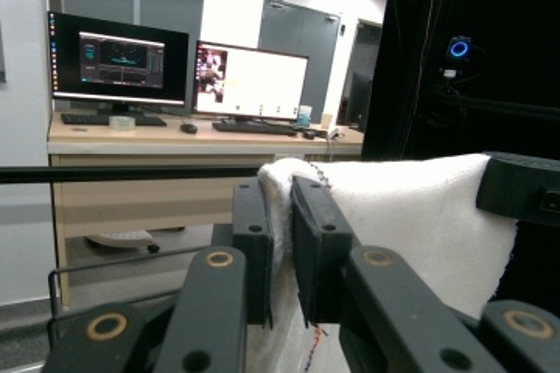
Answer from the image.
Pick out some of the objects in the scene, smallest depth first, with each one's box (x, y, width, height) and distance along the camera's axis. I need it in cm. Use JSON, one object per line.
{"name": "wooden desk", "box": [48, 113, 314, 154], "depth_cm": 134.5}
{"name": "black keyboard", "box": [61, 113, 105, 13], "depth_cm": 136.7}
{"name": "tape roll", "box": [109, 117, 26, 14], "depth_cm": 137.5}
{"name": "computer monitor", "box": [48, 12, 140, 100], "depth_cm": 156.4}
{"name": "black keyboard", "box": [212, 123, 85, 12], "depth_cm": 170.1}
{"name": "computer monitor", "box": [193, 40, 115, 81], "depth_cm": 176.6}
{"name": "cup", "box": [297, 106, 16, 21], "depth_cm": 209.6}
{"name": "computer monitor", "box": [347, 71, 26, 61], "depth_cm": 240.3}

